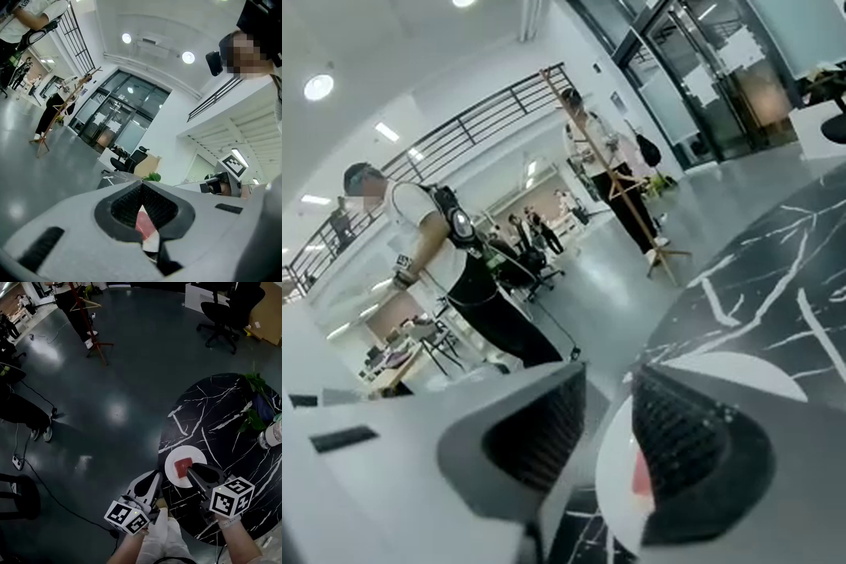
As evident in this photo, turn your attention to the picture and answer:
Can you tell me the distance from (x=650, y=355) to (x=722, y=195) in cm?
288.7

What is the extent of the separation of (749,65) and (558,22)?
4003 mm

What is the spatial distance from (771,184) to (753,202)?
353mm

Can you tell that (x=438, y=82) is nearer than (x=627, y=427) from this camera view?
No

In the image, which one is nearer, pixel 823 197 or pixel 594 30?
pixel 823 197

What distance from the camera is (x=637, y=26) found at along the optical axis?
8.025 ft

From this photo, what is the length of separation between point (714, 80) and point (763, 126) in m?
0.986

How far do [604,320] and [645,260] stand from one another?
775 millimetres

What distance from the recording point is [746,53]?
1605mm

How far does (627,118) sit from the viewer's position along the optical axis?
13.160ft

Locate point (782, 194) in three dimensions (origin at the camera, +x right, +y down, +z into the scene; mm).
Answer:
(1872, -716, 1477)

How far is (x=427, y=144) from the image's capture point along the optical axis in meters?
4.387

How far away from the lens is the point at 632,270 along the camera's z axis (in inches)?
89.48

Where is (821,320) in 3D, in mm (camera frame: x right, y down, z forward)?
(199, 39, 128)

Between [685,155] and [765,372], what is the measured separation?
5169 millimetres

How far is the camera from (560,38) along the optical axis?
12.136 ft

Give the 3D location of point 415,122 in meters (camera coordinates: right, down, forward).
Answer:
(-3.379, -3.292, 4.297)

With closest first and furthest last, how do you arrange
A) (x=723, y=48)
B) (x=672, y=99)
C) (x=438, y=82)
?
(x=723, y=48)
(x=672, y=99)
(x=438, y=82)

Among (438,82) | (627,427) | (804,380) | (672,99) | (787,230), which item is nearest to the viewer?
(804,380)

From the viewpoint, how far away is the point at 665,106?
341.8cm

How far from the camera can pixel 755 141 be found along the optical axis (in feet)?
7.966

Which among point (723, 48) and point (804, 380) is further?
point (723, 48)

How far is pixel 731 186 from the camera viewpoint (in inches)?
90.71
